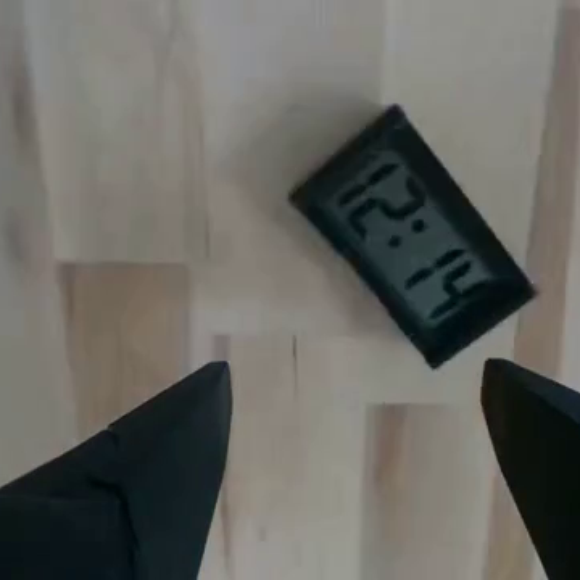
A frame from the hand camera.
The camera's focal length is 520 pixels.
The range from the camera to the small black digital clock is 13.0 cm.
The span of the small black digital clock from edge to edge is 3.2 cm.
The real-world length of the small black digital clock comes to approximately 6.0 cm.
